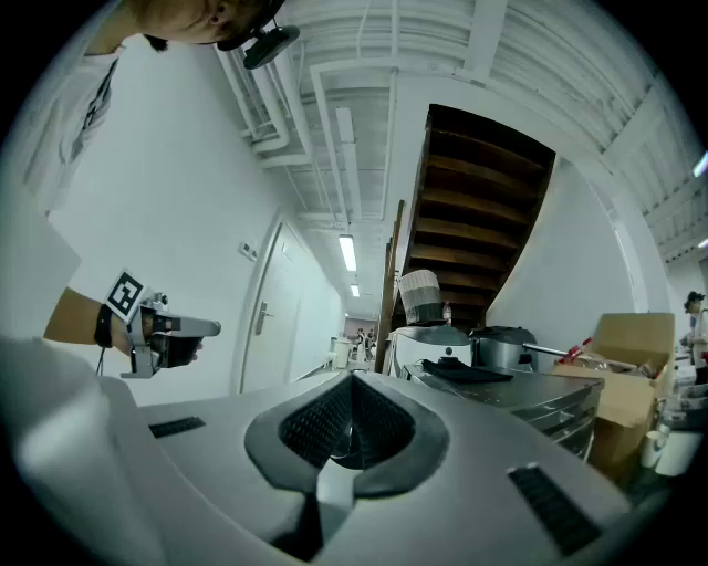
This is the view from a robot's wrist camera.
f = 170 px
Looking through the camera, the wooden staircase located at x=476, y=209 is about 117 cm away.
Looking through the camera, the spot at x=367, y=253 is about 317 cm away.
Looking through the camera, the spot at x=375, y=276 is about 415 cm away.
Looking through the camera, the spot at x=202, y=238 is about 80 cm away.
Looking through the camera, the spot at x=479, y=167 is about 101 cm away.
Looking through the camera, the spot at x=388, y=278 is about 221 cm away.
